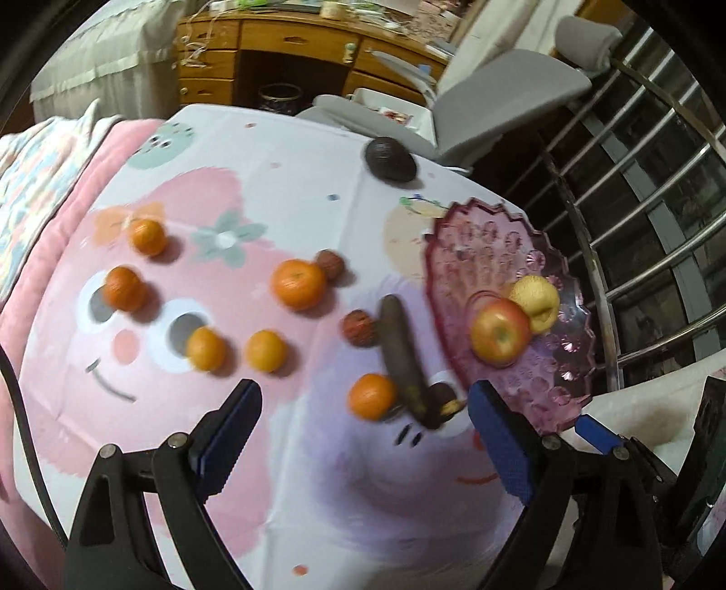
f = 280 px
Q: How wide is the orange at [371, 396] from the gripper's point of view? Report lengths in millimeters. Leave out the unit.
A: 34
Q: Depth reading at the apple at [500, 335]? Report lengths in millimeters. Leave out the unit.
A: 245
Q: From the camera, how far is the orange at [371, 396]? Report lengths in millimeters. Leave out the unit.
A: 205
